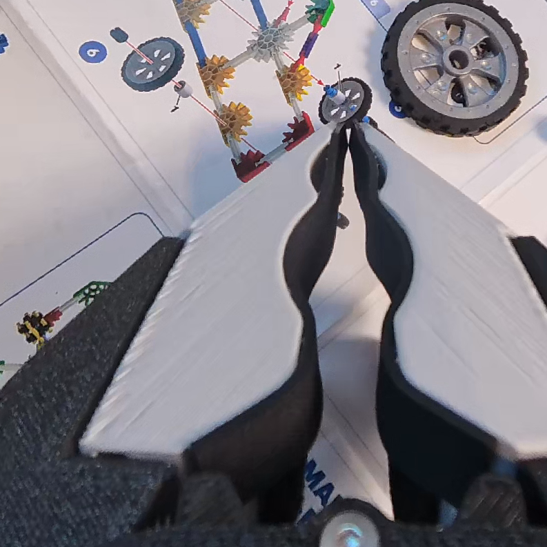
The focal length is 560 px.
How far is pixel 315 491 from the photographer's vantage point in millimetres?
145

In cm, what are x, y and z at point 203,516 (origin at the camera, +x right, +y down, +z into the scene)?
(-0.6, 2.4, 6.3)

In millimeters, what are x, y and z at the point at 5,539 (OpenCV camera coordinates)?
(-25, 25, 65)

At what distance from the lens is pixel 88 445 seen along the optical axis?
72 mm

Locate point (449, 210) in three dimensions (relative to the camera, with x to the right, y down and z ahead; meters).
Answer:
(0.033, -0.012, 0.098)

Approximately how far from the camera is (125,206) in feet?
0.494

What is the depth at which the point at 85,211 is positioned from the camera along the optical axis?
15.0cm

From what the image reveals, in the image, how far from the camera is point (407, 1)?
0.523 feet

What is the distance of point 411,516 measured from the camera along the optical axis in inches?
5.72

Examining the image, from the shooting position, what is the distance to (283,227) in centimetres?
9.8

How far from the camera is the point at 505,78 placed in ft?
0.499

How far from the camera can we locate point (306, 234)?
0.324 ft
